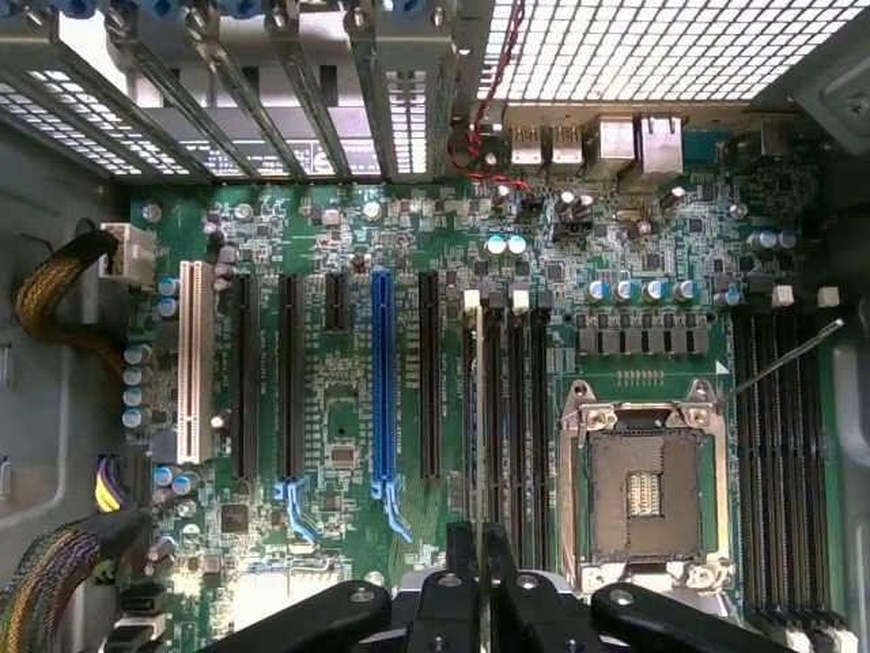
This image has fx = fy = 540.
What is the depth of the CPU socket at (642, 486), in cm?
24.9
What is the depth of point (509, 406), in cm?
24.0
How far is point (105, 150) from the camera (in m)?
0.203
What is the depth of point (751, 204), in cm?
25.0
